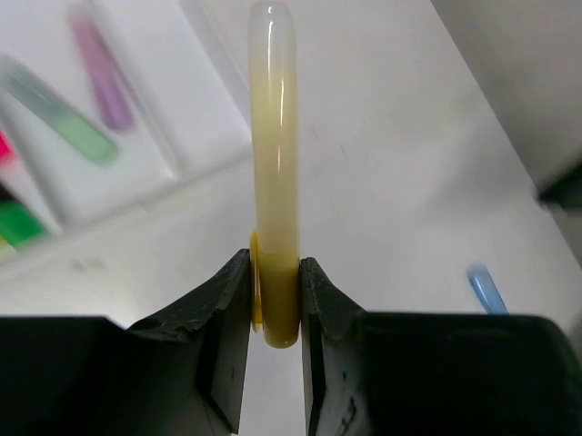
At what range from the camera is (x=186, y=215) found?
33.6 cm

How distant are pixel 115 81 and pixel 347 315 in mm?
326

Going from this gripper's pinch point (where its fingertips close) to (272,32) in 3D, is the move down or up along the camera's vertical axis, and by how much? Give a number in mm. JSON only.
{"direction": "up", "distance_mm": 73}

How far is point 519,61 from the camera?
513mm

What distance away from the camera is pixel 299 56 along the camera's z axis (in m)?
0.418

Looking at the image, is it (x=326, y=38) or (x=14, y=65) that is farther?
(x=326, y=38)

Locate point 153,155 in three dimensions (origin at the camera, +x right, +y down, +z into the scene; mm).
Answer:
(-128, -61, 332)

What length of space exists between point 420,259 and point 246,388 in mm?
242

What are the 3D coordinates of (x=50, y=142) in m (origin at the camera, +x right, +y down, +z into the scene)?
(-0.205, -0.067, 0.301)

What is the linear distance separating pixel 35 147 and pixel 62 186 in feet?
0.128

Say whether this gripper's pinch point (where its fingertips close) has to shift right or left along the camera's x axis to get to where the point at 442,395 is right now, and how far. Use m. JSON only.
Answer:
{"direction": "right", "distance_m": 0.019}

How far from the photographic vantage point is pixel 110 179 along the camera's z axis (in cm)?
31.4

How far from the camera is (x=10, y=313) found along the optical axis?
10.79 inches

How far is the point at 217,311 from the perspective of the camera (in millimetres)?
85

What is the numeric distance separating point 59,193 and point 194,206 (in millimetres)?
111

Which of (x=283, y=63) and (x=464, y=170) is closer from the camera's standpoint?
(x=283, y=63)

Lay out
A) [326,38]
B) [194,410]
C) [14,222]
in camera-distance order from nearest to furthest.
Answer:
1. [194,410]
2. [14,222]
3. [326,38]

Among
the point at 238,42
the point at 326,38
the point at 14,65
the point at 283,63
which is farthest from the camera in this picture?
the point at 326,38

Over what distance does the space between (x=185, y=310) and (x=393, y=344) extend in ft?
0.211

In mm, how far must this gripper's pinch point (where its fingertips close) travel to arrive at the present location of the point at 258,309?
25

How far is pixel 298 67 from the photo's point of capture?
16.32 inches

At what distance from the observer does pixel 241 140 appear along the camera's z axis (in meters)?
0.368

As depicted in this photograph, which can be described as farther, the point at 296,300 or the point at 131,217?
the point at 131,217

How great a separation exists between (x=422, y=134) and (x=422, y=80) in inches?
3.22

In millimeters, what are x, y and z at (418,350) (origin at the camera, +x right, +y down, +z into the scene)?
(11, 11, 31)

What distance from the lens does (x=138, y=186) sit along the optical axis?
1.058ft

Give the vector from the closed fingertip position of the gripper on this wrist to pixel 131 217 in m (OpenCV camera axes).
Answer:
(-0.135, -0.020, 0.165)
